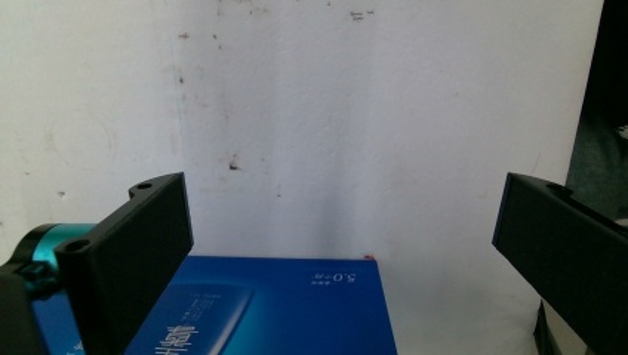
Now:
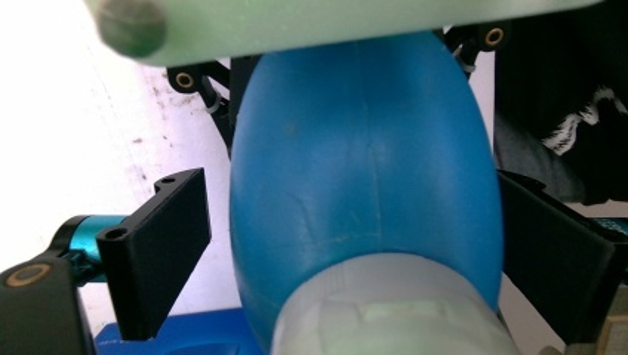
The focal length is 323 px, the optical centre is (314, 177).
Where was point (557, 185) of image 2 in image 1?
[621, 189]
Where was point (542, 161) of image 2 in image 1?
[611, 157]
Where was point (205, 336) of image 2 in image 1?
[213, 278]
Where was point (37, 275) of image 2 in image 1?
on the gripper
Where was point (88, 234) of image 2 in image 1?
on the gripper
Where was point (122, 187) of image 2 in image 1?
[154, 88]
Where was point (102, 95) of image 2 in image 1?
out of view
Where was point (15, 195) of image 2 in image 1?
[34, 81]
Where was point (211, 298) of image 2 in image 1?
[225, 240]
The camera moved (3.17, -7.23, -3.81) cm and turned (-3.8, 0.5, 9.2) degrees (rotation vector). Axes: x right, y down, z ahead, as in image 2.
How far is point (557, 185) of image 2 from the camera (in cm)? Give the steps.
In image 1: (621, 189)
Lens distortion: small
Without the rotation = (621, 189) rotated by (3.8, -0.5, -9.2) degrees = (613, 119)
Disparity in y = 119 − 185 = -66 px
Pixels from centre = 119 − 177 = -58 px
Depth = (focal length × move down − pixels from centre × move ahead) / disparity = (323 × (-7.23) − (-58) × (-3.81)) / (-66) = (-2335.29 − 220.98) / (-66) = -2556.27 / (-66) = 38.7 cm
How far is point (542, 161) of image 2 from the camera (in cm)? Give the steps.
In image 1: (611, 157)
Lens distortion: small
Without the rotation = (611, 157) rotated by (3.8, -0.5, -9.2) degrees = (600, 88)
Disparity in y = 88 − 161 = -73 px
Pixels from centre = 88 − 177 = -89 px
Depth = (focal length × move down − pixels from centre × move ahead) / disparity = (323 × (-7.23) − (-89) × (-3.81)) / (-73) = (-2335.29 − 339.09) / (-73) = -2674.38 / (-73) = 36.6 cm
